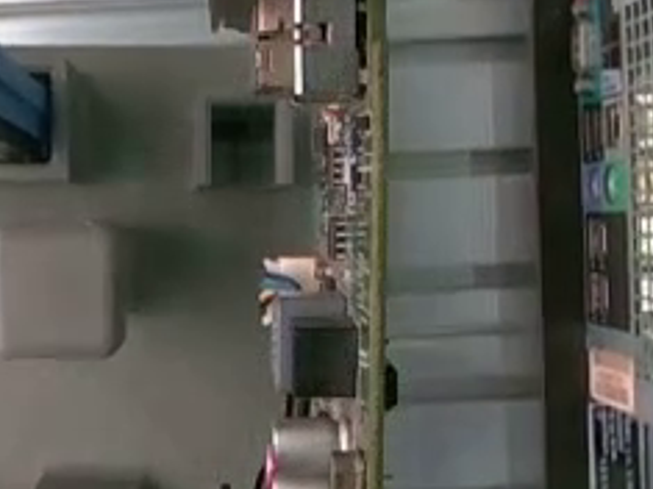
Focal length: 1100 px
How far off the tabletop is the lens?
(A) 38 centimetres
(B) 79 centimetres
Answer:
A
